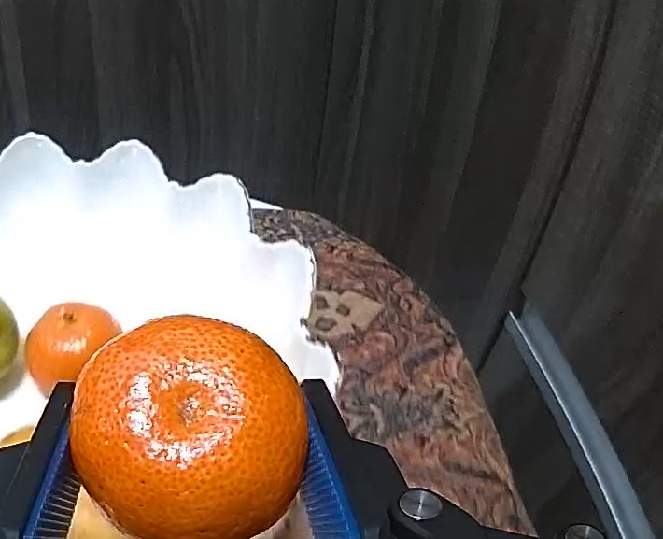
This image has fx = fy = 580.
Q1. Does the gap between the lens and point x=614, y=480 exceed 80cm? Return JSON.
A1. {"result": false}

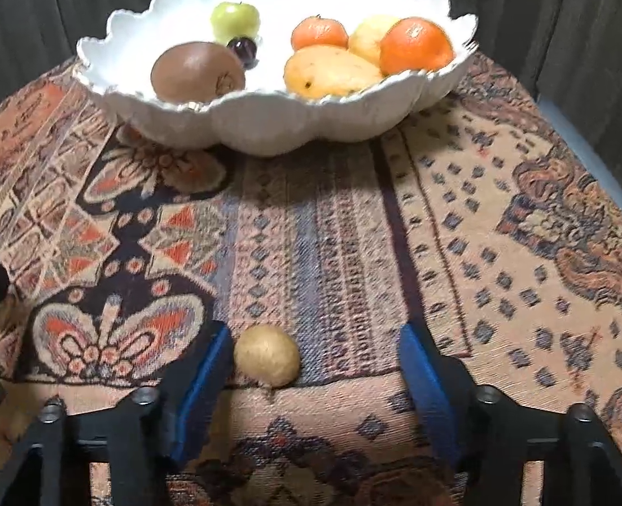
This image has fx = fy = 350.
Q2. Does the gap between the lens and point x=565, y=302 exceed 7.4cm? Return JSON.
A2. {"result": true}

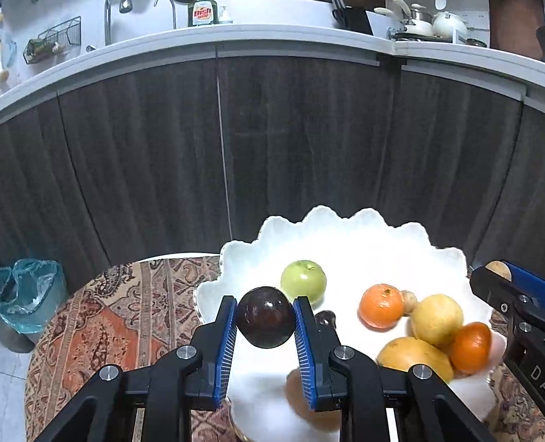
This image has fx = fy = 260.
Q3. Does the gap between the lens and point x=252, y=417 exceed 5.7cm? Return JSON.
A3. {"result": true}

